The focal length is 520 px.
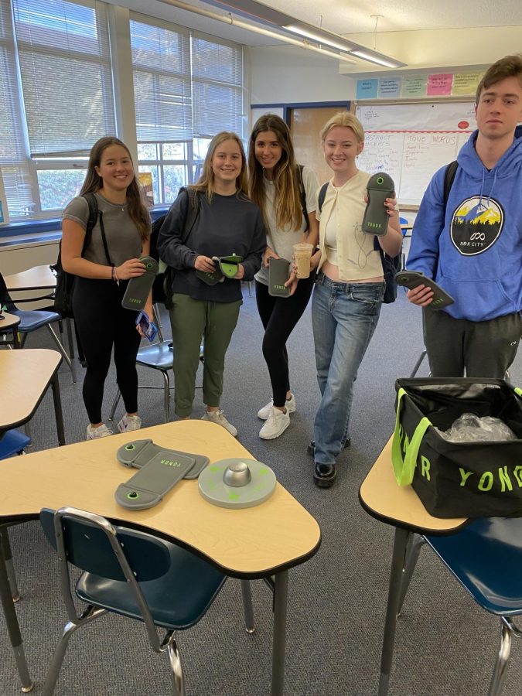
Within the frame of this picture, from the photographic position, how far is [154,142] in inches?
242

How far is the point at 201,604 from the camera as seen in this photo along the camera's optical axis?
1.23 metres

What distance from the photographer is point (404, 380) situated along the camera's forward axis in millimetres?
1372

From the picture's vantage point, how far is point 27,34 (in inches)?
177

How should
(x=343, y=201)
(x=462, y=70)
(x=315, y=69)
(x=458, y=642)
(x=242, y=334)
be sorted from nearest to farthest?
(x=458, y=642) → (x=343, y=201) → (x=242, y=334) → (x=462, y=70) → (x=315, y=69)

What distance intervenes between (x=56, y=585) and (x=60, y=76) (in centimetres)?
467

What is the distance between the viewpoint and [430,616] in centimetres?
172

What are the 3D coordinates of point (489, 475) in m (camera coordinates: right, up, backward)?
(0.48, -0.27, -1.08)

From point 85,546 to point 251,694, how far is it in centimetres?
78

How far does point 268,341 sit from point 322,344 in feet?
1.09

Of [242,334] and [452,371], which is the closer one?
[452,371]

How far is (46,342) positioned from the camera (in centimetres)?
427

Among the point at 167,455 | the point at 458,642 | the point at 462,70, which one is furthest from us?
the point at 462,70

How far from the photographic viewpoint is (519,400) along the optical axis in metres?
1.27

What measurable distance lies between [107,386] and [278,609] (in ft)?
8.37

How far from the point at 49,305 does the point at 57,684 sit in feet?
12.9

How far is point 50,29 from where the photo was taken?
4.67m

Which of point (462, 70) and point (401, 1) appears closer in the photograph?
point (401, 1)

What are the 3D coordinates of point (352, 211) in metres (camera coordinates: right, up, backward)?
(0.37, 0.55, -2.08)

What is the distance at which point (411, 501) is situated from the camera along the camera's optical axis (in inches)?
47.0

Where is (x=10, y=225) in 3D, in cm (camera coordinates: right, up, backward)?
(-223, 109, -459)

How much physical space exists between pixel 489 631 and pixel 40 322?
2.88 metres

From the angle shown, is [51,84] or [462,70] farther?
[462,70]
